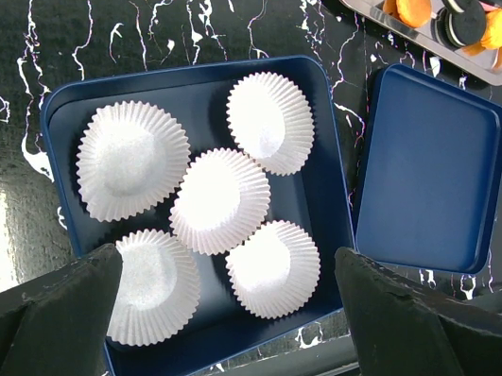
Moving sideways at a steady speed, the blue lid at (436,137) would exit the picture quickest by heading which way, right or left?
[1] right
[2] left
[1]
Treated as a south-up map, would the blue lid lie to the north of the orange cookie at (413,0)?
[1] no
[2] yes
[2]
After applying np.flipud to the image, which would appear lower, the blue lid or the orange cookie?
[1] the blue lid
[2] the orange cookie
[2]
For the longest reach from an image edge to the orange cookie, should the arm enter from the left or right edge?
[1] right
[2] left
[2]
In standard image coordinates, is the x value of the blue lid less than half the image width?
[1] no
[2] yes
[1]
